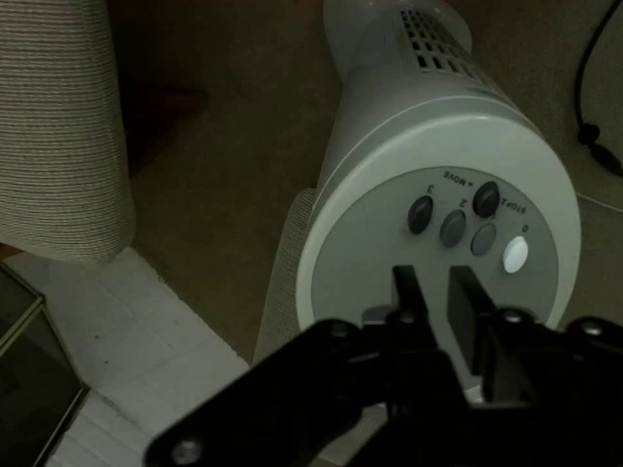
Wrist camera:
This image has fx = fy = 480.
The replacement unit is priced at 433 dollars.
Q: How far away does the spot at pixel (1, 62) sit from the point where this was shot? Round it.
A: 0.46 meters
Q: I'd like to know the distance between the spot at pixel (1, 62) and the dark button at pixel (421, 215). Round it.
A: 0.44 meters
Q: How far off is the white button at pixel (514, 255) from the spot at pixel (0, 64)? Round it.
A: 0.48 meters
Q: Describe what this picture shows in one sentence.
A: A black gripper reaches over the round top of a pale appliance with a control panel, standing on a carpeted floor beside a ribbed-fabric piece of furniture.
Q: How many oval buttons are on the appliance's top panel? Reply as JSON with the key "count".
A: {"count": 5}
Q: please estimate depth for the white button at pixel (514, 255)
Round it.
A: 0.23 meters
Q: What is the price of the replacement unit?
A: 433 dollars
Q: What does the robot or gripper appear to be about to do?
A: Press a button on the appliance
